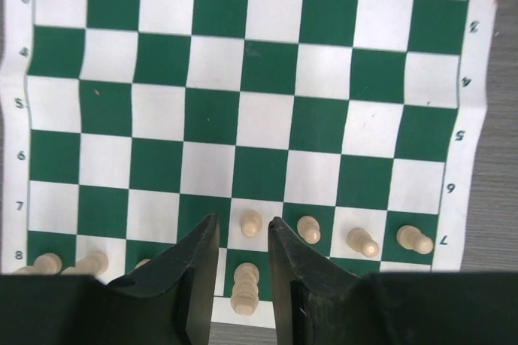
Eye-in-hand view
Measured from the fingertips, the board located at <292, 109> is 4.2 inches away.
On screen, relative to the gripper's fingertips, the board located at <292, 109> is higher.
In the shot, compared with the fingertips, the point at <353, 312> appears lower.
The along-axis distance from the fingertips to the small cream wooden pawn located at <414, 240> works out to 1.0 inches.
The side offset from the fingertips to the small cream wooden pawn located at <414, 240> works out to 4.4 inches right.
